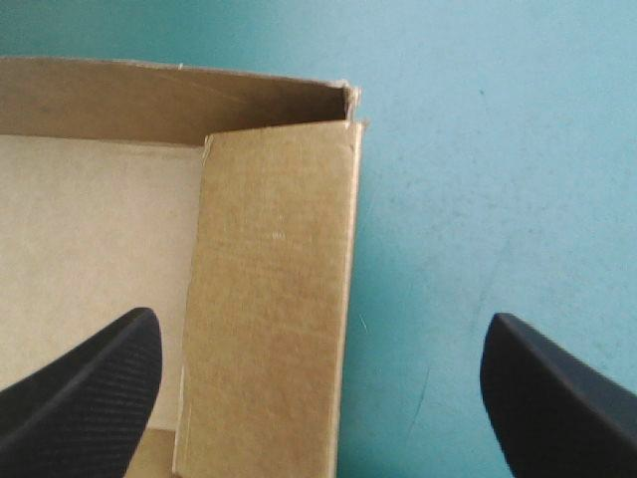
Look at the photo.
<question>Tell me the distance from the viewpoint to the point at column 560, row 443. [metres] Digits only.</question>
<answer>0.09</answer>
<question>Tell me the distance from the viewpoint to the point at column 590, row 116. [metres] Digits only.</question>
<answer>0.29</answer>
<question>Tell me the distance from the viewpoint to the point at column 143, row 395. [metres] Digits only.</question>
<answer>0.11</answer>
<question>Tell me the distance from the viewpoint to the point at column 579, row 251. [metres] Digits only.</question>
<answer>0.29</answer>
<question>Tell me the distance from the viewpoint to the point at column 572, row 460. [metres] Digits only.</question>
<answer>0.08</answer>
